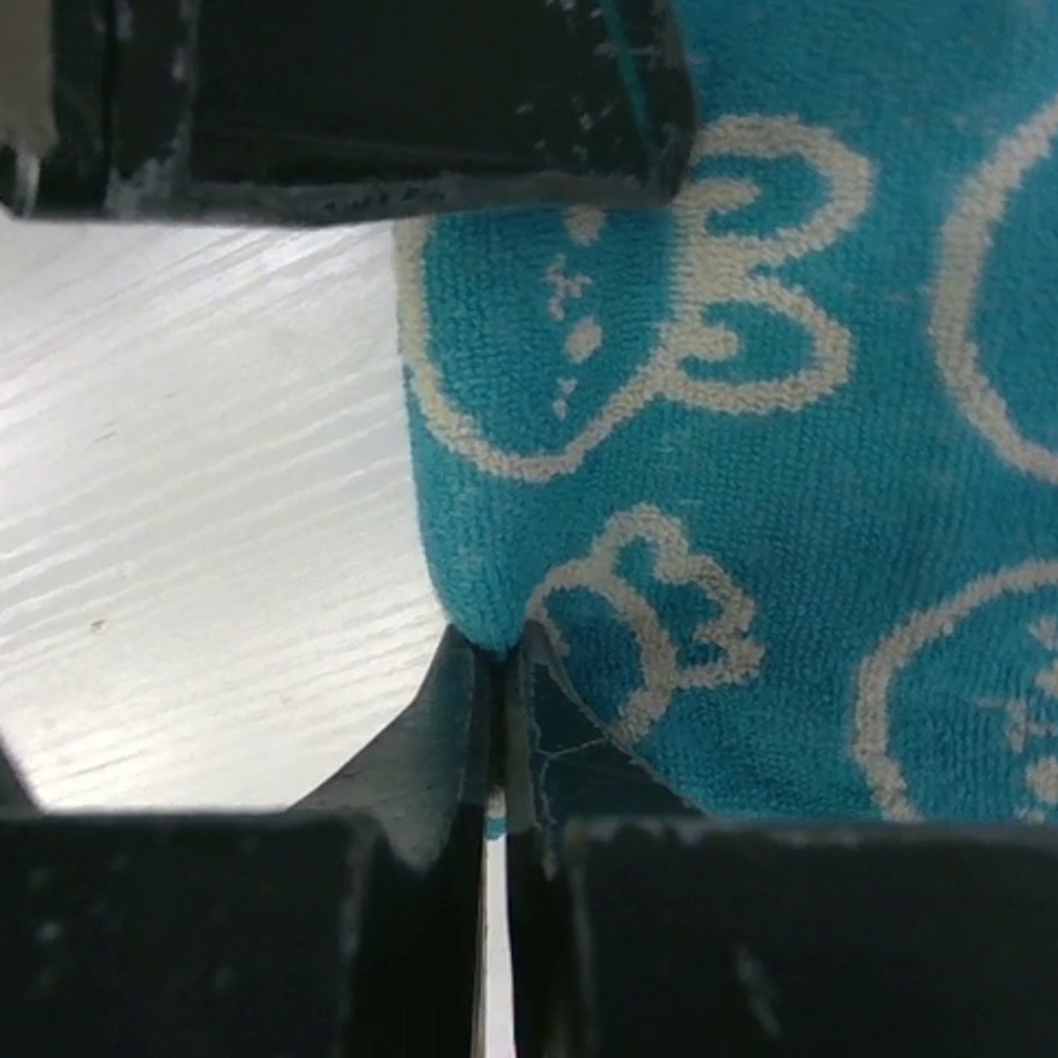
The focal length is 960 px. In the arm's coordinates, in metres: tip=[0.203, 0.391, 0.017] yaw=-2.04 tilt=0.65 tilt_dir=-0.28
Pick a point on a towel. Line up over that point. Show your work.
Towel: at (990, 441)
Where the gripper would land: (498, 639)
Gap right in the image ≈ 0.066 m
Gap up in the image ≈ 0.034 m
Image right, in the arm's axes = (cos(yaw), sin(yaw)) = (cos(-2.04), sin(-2.04)) = (-0.452, -0.892)
Image up, in the arm's axes = (-sin(yaw), cos(yaw)) = (0.892, -0.452)
Move = gap right · image right + gap up · image up = 0.066 · (-0.452, -0.892) + 0.034 · (0.892, -0.452) = (0.000, -0.074) m
Target = tip + move = (0.203, 0.391) + (0.000, -0.074) = (0.203, 0.317) m
Length of the move = √(0.000² + (-0.074)²) = 0.074 m
Lined up already (within 0.02 m)? 0.074 ≥ 0.02, so no
